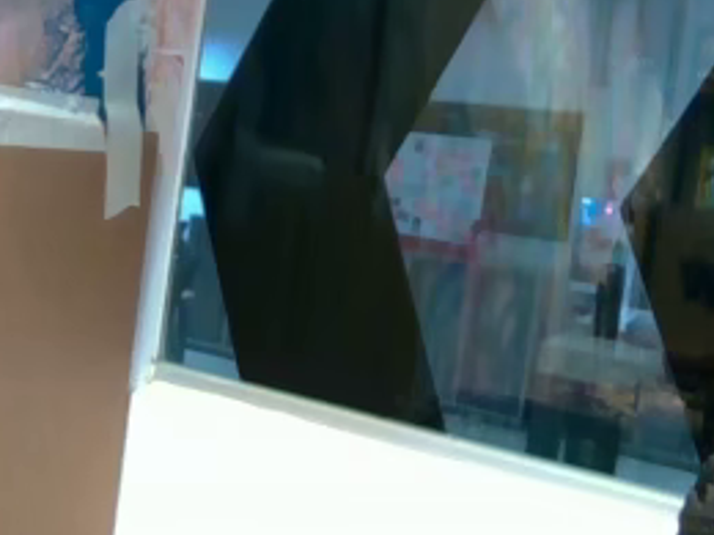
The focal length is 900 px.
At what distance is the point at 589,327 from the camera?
0.731 meters

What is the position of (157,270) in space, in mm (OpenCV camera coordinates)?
(-194, 2, 852)

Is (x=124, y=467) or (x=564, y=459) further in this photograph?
(x=124, y=467)

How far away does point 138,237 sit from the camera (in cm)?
82.2

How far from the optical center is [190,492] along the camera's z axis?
0.849m

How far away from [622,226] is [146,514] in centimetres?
51.1

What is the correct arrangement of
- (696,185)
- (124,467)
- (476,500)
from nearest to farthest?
(696,185) → (476,500) → (124,467)

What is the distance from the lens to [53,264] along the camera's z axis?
72.5cm

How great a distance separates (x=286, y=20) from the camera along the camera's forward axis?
0.811 meters

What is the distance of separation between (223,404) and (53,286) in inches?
7.91

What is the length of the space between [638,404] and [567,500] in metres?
0.094

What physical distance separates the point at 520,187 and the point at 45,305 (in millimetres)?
404

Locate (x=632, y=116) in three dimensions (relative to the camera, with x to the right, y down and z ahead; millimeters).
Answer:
(212, -118, 707)

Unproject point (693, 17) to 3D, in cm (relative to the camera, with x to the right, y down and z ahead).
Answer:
(25.2, -18.9, 68.4)

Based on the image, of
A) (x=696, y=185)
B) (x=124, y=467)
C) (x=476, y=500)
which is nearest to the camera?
(x=696, y=185)

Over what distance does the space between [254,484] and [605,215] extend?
0.390m

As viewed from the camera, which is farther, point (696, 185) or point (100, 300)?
point (100, 300)

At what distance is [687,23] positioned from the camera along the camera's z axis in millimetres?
686

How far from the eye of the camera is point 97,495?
32.64 inches

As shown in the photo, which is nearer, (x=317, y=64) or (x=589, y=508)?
(x=589, y=508)

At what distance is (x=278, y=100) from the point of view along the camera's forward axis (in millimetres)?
820

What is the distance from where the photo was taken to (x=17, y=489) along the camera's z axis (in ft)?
2.408

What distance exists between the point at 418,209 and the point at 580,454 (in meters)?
0.235
